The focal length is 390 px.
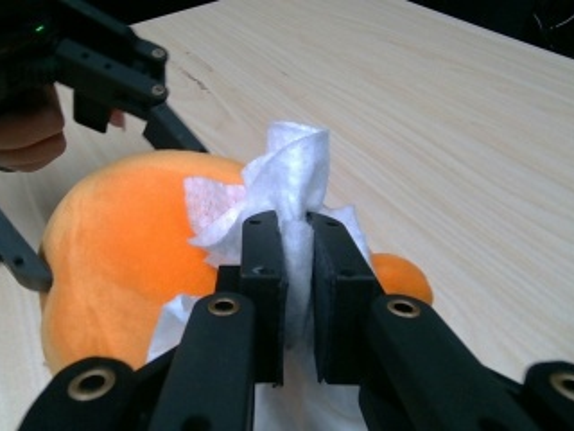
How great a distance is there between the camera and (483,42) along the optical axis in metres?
0.458

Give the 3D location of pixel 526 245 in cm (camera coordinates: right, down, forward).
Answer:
(15.0, 1.9, 25.9)

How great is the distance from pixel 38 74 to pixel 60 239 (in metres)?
0.083

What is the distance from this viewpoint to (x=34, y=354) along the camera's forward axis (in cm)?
19.5

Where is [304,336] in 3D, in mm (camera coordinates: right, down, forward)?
(4, 27, 88)

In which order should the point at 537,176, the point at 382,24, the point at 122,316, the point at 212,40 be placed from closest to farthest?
the point at 122,316 → the point at 537,176 → the point at 212,40 → the point at 382,24

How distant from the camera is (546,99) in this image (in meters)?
0.378

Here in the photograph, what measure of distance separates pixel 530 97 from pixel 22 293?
1.449ft

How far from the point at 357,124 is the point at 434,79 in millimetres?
115

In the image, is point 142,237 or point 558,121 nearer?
point 142,237

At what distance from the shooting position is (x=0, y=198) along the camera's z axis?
271mm

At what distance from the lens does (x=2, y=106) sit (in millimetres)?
165

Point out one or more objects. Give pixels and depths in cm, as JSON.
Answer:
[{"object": "wipe", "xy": [293, 169], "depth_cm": 10.1}]

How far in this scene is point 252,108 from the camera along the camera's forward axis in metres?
0.357

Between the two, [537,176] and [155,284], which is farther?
[537,176]

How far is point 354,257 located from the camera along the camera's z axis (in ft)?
0.265

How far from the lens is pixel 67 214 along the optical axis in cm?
11.8

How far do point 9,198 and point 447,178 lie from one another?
0.326 metres
